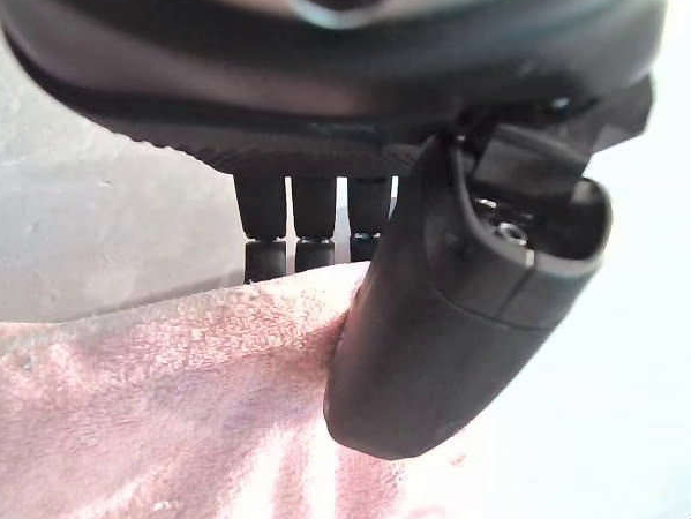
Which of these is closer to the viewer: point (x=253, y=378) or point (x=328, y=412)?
Point (x=328, y=412).

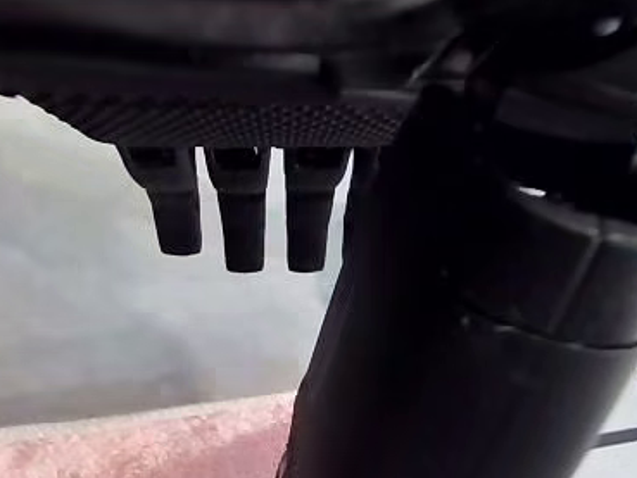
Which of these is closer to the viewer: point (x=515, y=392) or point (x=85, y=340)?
Point (x=515, y=392).

